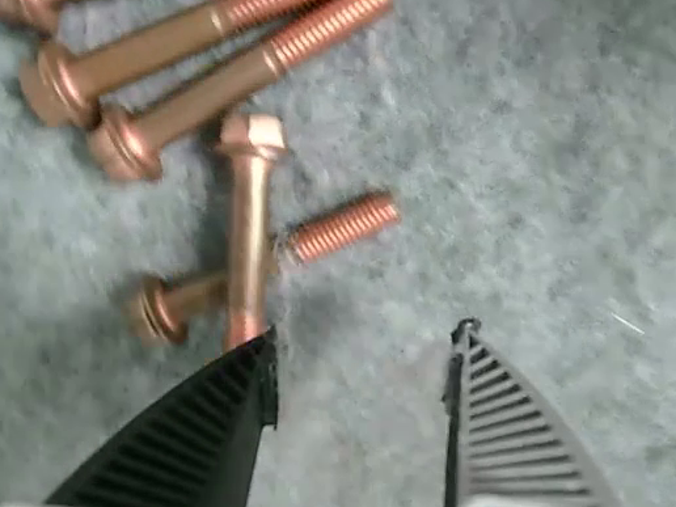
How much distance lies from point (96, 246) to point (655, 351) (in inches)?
6.11

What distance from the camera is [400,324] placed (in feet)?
0.543

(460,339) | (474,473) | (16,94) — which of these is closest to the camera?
(474,473)

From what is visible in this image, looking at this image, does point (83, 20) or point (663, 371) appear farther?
point (663, 371)

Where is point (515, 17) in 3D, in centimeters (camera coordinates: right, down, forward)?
(4.0, -5.3, 13.5)

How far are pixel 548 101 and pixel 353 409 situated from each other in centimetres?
10.0

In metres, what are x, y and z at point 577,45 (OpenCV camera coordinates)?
(0.054, -0.047, 0.136)

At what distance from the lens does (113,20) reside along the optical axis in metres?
0.136

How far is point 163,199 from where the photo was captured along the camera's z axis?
0.153 meters

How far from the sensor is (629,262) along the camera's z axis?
156mm

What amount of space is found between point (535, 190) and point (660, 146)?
3.0 cm

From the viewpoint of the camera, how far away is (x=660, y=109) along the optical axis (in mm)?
141

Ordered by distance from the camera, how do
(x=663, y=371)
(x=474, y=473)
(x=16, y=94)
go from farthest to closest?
(x=663, y=371) > (x=16, y=94) > (x=474, y=473)

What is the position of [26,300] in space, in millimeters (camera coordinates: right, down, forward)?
(-89, 13, 166)

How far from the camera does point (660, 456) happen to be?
0.591ft

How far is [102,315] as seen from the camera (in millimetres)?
166

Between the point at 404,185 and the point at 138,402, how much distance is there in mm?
104

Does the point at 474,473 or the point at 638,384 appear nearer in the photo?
the point at 474,473

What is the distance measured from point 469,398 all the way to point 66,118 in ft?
0.347

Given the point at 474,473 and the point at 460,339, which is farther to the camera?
the point at 460,339

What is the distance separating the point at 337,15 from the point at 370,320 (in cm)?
8.0

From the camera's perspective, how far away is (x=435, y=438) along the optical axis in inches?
7.08

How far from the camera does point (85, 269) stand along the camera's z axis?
0.161 metres
